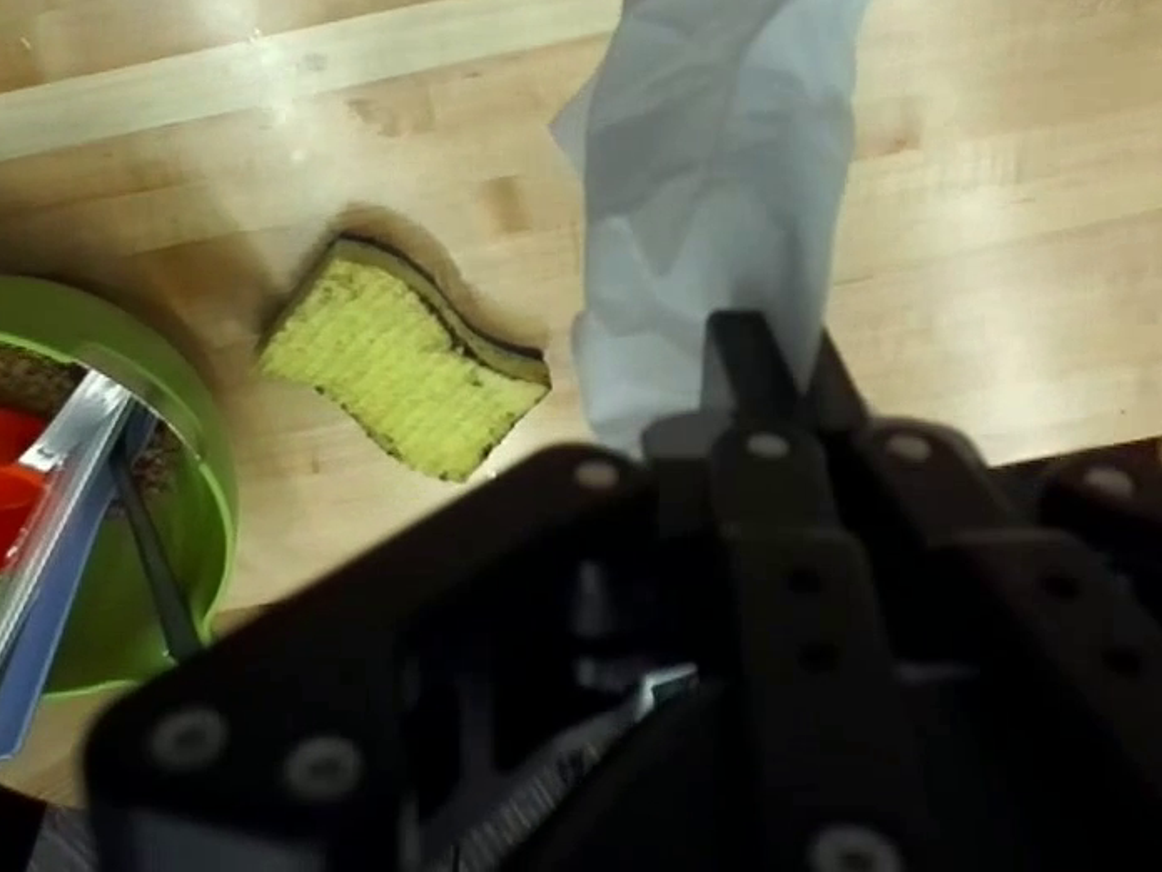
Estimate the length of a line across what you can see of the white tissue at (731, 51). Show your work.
Actual size: about 3.5 cm
Endpoints: (615, 31), (853, 73)
Size in pixels = sqrt((853 - 615)^2 + (73 - 31)^2) = 242 px
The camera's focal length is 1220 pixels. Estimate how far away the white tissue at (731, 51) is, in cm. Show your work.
Distance from the camera = focal length * actual size / size in pixels = 1220 * 3.5 / 242 = 17.6 cm
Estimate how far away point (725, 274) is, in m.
0.166
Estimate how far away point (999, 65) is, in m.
0.489
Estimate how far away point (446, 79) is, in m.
0.480
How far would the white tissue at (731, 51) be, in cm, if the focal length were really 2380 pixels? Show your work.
Distance from the camera = focal length * actual size / size in pixels = 2380 * 3.5 / 242 = 34.4 cm
